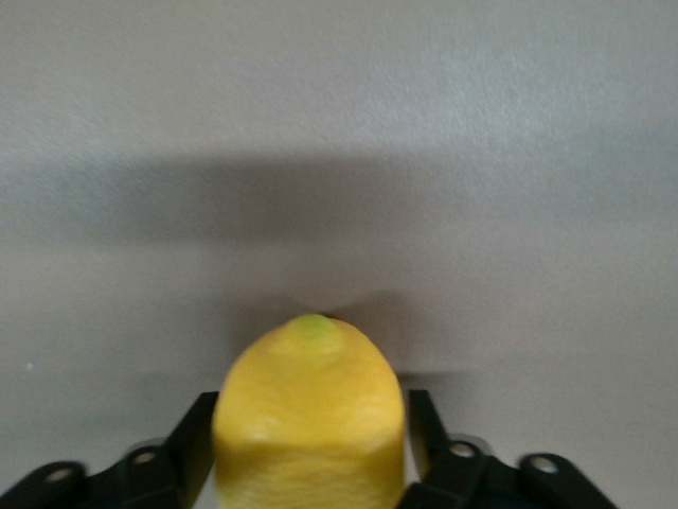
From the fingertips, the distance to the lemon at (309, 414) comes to 0.051 m.
